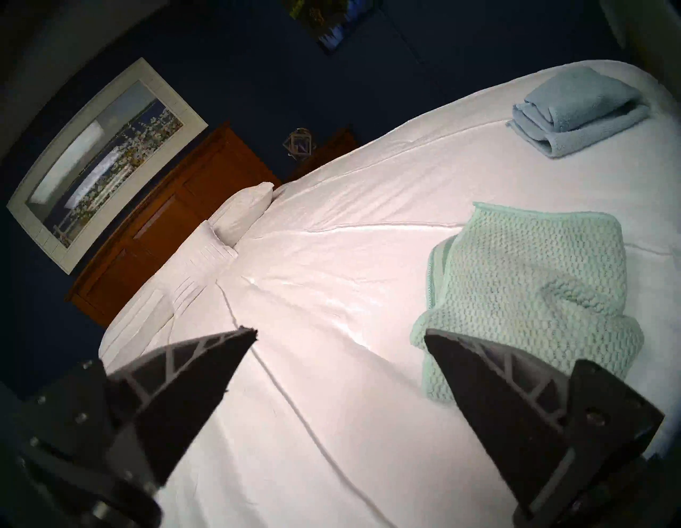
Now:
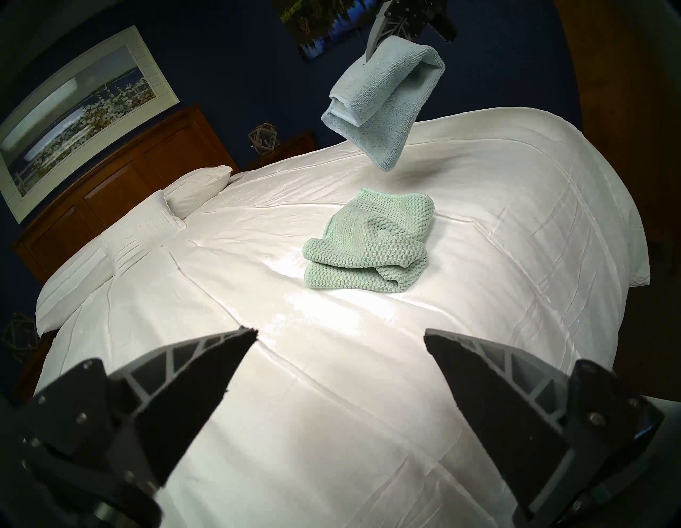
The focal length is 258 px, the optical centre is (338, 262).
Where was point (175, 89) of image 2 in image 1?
[200, 113]
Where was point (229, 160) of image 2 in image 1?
[270, 174]
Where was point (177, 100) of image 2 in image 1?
[205, 124]
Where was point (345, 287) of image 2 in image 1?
hidden
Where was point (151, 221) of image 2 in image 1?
[202, 255]
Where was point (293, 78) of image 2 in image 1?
[318, 74]
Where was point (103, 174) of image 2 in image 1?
[148, 212]
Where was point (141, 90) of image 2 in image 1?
[166, 121]
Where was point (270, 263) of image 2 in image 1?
[348, 329]
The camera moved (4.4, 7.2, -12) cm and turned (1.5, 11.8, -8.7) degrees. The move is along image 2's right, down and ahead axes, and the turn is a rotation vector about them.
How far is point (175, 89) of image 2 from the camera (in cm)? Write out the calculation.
In image 1: (200, 113)
Lens distortion: too large to triangulate
Depth by eye ≈ 160.8 cm
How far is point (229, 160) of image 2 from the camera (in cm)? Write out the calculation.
In image 1: (270, 174)
Lens distortion: small
Corrected for the turn = (270, 174) rotated by (-1.5, -11.8, 8.7) degrees = (225, 161)
Shift in x = 225 − 229 = -4 px, too small to triangulate
Depth by eye ≈ 190.6 cm
